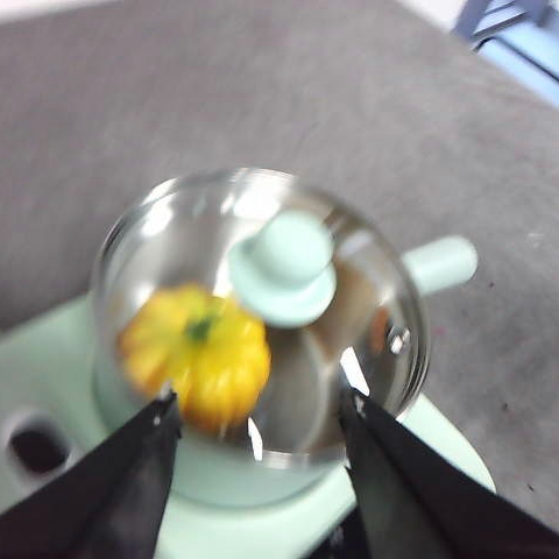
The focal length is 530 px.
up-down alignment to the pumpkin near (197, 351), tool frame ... 2.1 in down
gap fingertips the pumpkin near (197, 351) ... 5.5 in
